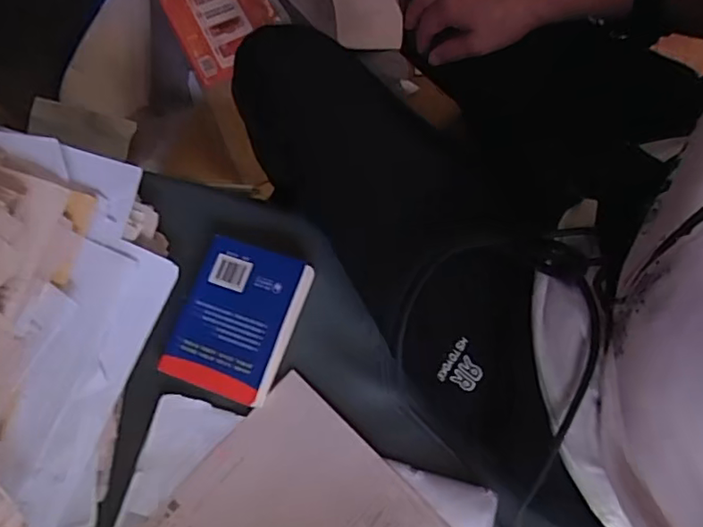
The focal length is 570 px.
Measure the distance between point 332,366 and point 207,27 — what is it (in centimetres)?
62.4

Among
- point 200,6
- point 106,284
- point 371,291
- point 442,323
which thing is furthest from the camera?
point 200,6

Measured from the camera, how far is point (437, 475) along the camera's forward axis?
48.3 cm

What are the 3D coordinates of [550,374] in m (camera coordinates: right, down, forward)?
(0.126, 0.070, 0.363)

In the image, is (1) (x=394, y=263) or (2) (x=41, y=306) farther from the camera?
(1) (x=394, y=263)

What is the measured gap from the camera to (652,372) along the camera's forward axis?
0.228 metres

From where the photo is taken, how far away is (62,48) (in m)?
1.263

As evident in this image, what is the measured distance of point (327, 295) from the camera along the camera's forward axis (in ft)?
1.711

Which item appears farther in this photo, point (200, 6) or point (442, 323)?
point (200, 6)

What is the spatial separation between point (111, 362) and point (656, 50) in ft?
1.659

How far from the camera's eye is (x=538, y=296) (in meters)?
0.380

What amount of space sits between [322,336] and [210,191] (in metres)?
0.178

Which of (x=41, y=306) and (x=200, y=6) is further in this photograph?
(x=200, y=6)

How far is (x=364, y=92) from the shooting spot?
50.8cm

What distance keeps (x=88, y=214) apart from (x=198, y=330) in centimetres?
13.3

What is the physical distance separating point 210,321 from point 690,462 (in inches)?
14.86

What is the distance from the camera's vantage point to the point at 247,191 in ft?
2.903

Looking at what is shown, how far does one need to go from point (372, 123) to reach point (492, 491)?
328mm

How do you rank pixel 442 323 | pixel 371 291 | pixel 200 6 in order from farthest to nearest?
1. pixel 200 6
2. pixel 371 291
3. pixel 442 323

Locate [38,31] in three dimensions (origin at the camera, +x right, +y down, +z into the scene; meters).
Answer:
(-0.667, -0.496, 1.221)

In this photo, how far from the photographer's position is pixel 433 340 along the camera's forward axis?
435 mm

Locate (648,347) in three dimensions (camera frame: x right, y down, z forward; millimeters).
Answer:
(119, 34, 230)

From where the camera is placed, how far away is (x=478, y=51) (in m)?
0.505
